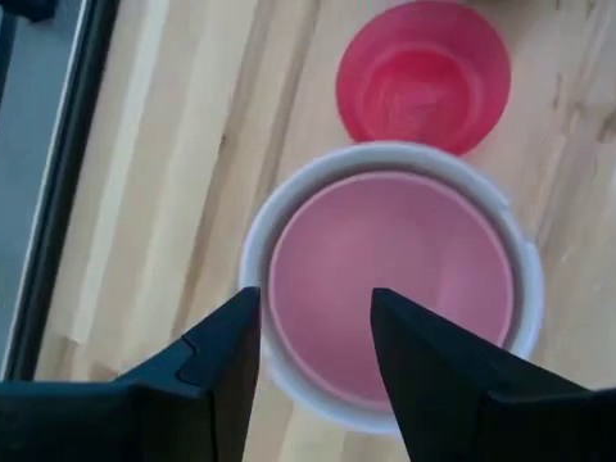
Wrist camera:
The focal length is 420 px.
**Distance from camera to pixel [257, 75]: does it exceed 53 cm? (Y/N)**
N

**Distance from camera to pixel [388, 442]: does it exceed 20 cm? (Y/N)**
Y

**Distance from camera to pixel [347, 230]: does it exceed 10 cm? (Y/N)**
Y

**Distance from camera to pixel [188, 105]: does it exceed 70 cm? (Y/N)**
N

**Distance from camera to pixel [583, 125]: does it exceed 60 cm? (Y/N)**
N

